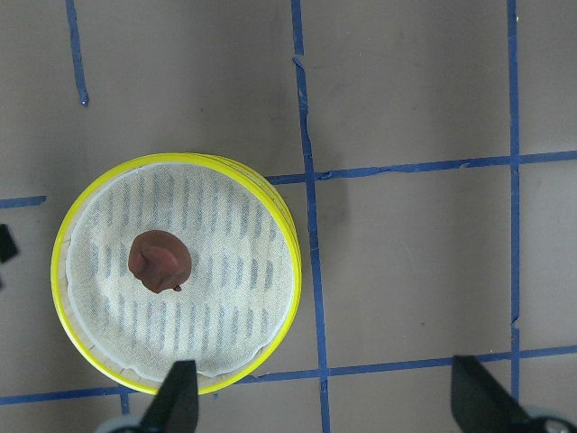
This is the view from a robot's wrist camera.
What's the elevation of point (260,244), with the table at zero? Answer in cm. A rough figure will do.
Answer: It's 8 cm up.
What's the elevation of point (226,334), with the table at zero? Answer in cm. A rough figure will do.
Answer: It's 9 cm up.
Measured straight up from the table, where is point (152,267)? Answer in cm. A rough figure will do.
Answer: Its height is 11 cm.
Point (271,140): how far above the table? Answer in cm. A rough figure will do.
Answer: It's 0 cm up.
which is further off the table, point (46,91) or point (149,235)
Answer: It's point (149,235).
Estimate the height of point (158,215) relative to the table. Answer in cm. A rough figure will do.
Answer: Its height is 8 cm.
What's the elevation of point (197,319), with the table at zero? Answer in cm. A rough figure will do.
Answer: Its height is 8 cm.
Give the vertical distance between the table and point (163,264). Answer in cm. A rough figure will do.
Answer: It's 11 cm up.
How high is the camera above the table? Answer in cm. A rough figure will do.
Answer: The camera is at 47 cm.
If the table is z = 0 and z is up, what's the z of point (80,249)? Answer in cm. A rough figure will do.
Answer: It's 9 cm up.
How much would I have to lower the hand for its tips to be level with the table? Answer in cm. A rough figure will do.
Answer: The tips are 32 cm up.
